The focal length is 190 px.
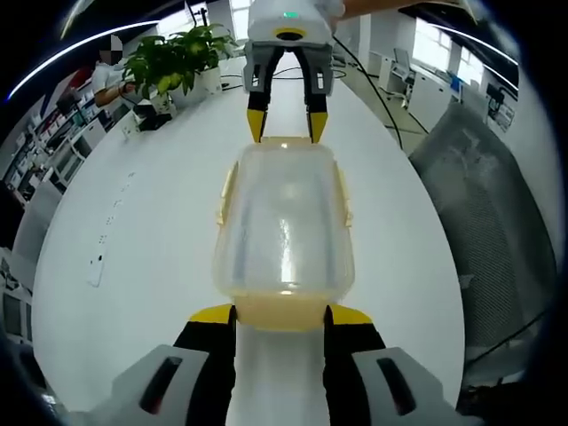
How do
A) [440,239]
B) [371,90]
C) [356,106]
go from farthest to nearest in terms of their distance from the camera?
[371,90] > [356,106] > [440,239]

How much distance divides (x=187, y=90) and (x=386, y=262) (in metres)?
0.662

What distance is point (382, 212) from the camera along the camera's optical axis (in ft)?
0.771

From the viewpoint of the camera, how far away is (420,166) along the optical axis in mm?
287

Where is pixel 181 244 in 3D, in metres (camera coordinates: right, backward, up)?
(-0.133, -0.227, -0.033)

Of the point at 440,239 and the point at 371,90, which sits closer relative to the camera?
the point at 440,239

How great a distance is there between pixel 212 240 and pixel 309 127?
0.183 meters

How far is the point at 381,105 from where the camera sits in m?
2.063

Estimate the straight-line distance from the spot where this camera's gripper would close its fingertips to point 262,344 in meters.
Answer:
0.086

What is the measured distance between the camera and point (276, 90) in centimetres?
49.7

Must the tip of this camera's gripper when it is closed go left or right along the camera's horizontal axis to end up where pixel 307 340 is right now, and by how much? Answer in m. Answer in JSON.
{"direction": "right", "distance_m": 0.030}

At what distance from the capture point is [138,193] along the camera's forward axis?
0.290 meters

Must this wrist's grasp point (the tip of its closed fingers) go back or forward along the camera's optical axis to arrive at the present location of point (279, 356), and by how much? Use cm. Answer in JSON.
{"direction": "forward", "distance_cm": 2.8}

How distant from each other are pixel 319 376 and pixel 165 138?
1.852ft

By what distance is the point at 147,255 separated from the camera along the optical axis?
0.220 meters

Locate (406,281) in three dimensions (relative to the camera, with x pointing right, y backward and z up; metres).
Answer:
(0.154, -0.181, -0.075)

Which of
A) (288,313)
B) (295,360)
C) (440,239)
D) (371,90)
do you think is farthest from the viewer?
(371,90)

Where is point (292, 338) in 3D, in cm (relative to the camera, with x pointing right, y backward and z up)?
(1.2, -16.2, -12.0)

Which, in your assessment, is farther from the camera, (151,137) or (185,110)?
(185,110)

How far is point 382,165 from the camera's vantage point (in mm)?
286

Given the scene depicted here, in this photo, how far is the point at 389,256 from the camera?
0.201 m

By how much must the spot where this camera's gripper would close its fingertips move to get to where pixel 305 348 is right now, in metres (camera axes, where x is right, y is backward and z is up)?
(0.028, -0.031, -0.079)

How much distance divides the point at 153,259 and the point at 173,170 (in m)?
0.180

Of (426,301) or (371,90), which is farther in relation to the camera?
(371,90)

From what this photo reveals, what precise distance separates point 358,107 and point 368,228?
0.384 m

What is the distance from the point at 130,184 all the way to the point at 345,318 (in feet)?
1.478

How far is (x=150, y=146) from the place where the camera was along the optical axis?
1.263ft
